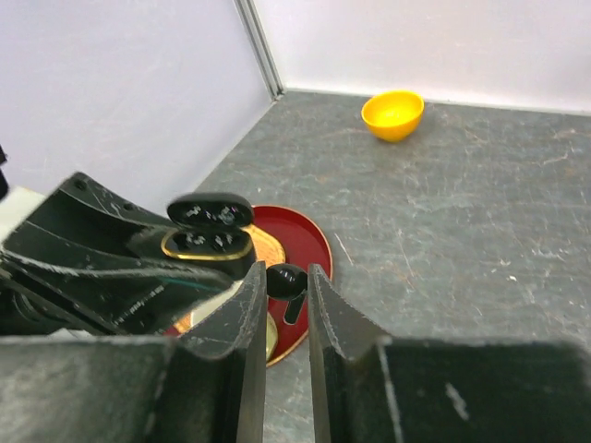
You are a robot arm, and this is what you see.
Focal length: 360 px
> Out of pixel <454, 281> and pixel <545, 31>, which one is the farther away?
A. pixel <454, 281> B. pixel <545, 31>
B
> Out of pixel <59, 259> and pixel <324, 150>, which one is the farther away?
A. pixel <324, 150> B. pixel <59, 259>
A
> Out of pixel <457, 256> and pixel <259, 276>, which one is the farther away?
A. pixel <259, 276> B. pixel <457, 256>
B
